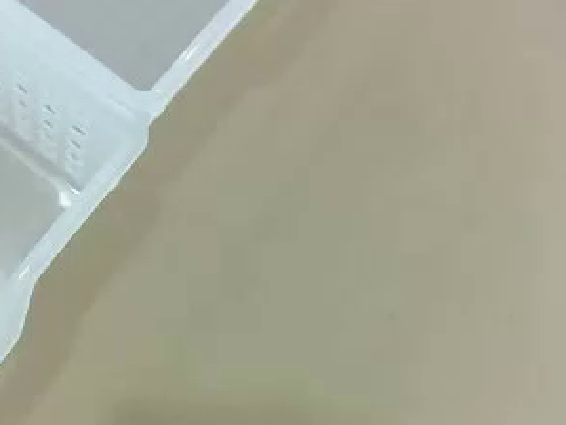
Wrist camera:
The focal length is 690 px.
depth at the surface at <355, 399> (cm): 27.3
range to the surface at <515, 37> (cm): 34.4
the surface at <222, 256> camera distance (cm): 27.2
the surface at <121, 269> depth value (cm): 25.9
